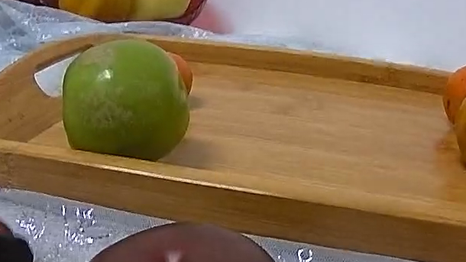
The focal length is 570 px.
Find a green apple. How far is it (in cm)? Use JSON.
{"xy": [124, 95], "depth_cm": 22.8}
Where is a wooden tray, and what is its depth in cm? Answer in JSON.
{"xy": [302, 147], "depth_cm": 28.6}
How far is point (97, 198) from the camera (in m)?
0.226
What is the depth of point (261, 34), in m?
0.767
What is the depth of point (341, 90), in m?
0.384
